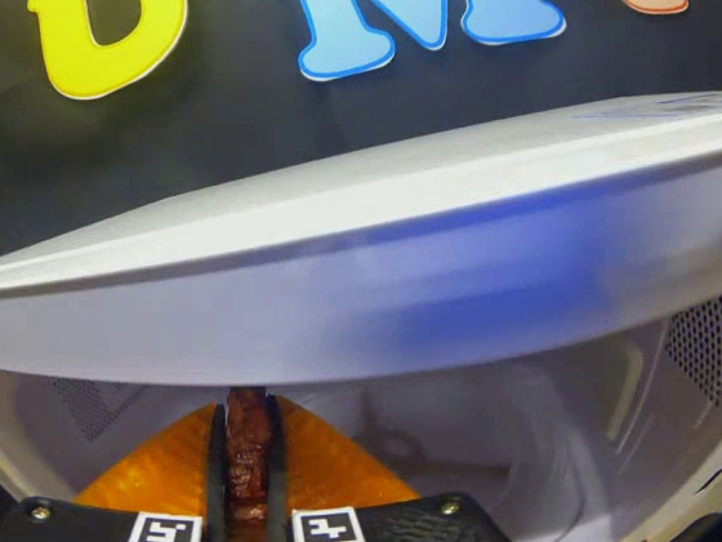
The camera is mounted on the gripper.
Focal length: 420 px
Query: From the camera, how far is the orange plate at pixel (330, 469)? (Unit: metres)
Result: Roughly 0.104 m.
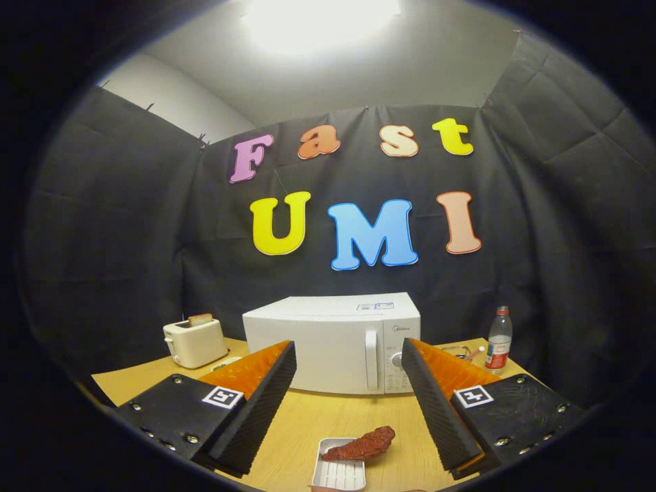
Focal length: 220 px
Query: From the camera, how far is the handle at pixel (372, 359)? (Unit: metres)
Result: Roughly 0.364 m.
